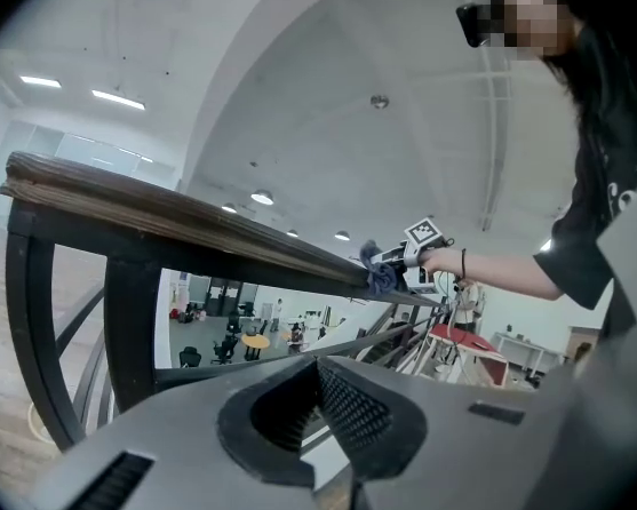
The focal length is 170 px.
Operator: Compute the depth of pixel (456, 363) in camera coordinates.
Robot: Approximately 1005 mm
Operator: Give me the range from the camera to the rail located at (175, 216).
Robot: Approximately 151 mm
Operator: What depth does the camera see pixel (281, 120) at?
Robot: Approximately 2801 mm
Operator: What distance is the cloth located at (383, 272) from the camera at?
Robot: Approximately 440 mm
